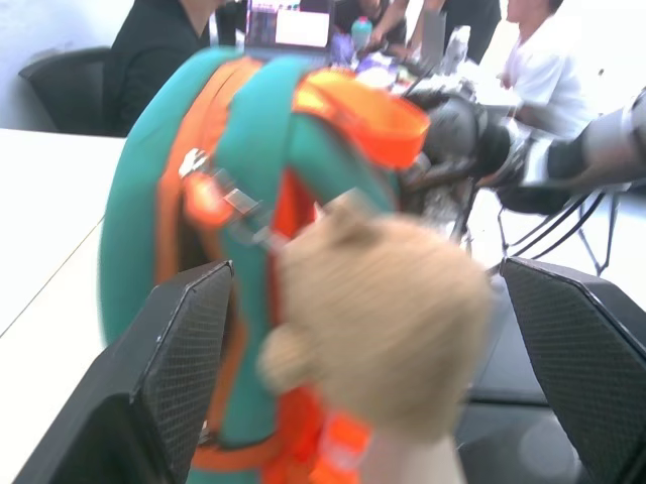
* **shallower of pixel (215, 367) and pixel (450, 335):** Pixel (215, 367)
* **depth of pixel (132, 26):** 86.5cm
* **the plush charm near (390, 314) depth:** 11.4cm
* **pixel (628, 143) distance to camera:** 32.8cm
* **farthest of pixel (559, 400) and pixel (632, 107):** Pixel (632, 107)
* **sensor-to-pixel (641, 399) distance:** 6.1cm
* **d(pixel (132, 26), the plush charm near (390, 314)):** 100.3cm
